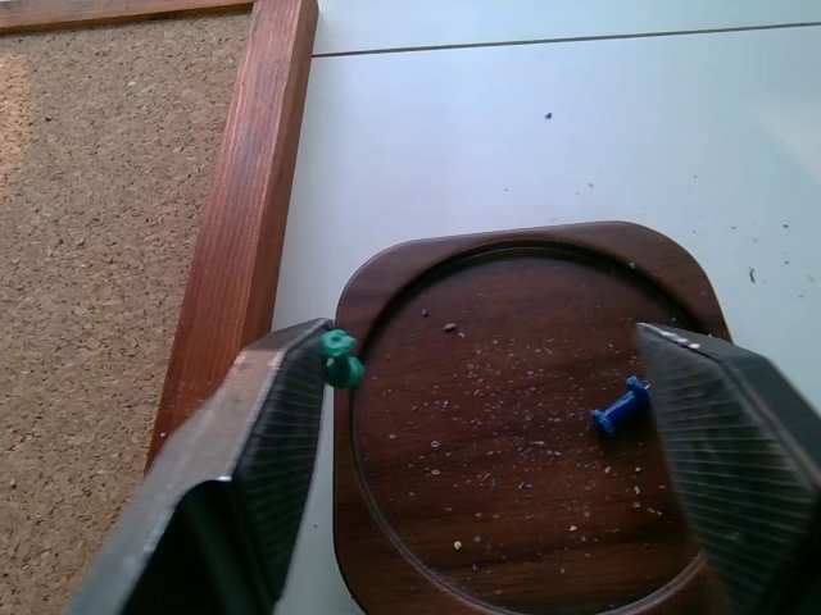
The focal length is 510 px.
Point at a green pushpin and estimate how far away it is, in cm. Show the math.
Position in the image: (338, 359)
Edge pixels: (336, 328), (348, 390)
Span in pixels = √((348 − 336)² + (390 − 328)²) = 63 px
Actual span ≈ 1.3 cm
Depth = focal length × actual span / span in pixels = 510 × 1.3 / 63 = 10.5 cm
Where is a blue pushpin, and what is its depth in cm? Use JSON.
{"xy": [618, 408], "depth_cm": 12.9}
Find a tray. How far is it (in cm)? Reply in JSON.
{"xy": [513, 423], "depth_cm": 13.0}
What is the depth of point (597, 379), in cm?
13.3
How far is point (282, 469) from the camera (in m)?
0.071
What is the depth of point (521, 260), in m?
0.148
